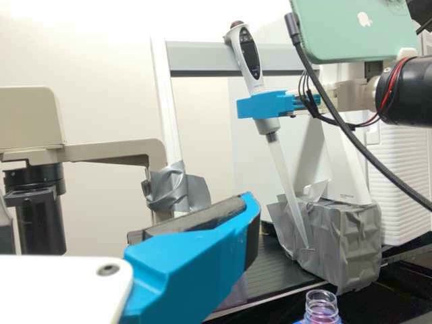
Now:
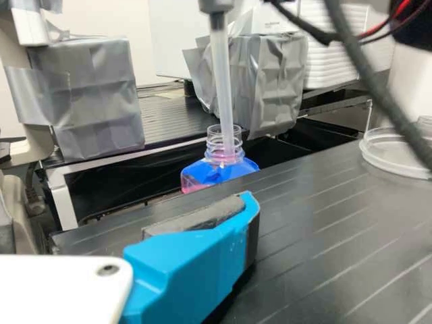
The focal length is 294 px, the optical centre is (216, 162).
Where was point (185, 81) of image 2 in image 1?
[263, 222]
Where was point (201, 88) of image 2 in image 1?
[283, 235]
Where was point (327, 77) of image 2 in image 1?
[402, 235]
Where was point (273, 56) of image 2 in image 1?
[351, 223]
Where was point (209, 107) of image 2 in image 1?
[292, 255]
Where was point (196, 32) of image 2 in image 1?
[275, 186]
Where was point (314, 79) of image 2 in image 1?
[390, 237]
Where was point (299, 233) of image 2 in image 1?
out of view
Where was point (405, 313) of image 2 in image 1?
out of view
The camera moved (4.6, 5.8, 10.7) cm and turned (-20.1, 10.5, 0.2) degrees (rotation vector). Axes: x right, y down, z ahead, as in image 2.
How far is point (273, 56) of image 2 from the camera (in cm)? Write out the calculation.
Match in image 1: (351, 223)
Lens distortion: small
With the camera's turn undone = (351, 223) rotated by (20.1, -10.5, -0.2) degrees = (289, 118)
Parallax in y = 118 - 56 = 62 px
Pixels from centre = 118 - 162 = -44 px
Depth = (focal length * move down - pixels from centre * move ahead) / parallax = (294 * 5.8 - (-44) * 10.7) / 62 = (1705.2 - (-470.8)) / 62 = 2176 / 62 = 35.1 cm
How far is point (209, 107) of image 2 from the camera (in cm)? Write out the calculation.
Match in image 1: (292, 255)
Lens distortion: small
With the camera's turn undone = (292, 255) rotated by (20.1, -10.5, -0.2) degrees = (234, 147)
Parallax in y = 147 - 107 = 40 px
Pixels from centre = 147 - 162 = -15 px
Depth = (focal length * move down - pixels from centre * move ahead) / parallax = (294 * 5.8 - (-15) * 10.7) / 40 = (1705.2 - (-160.5)) / 40 = 1865.7 / 40 = 46.6 cm
